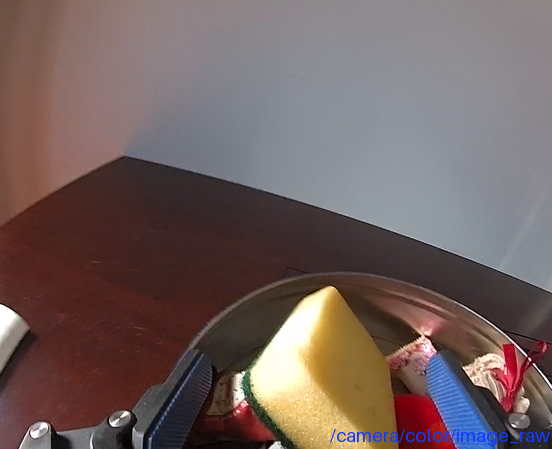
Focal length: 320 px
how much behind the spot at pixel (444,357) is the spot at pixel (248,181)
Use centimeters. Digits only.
41.3

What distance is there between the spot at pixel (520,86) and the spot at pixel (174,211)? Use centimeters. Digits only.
53.5

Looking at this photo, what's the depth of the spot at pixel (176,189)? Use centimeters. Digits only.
45.6

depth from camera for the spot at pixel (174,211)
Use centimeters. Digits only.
39.9

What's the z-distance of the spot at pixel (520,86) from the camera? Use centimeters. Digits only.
33.7

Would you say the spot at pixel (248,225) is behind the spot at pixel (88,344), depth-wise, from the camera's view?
Yes

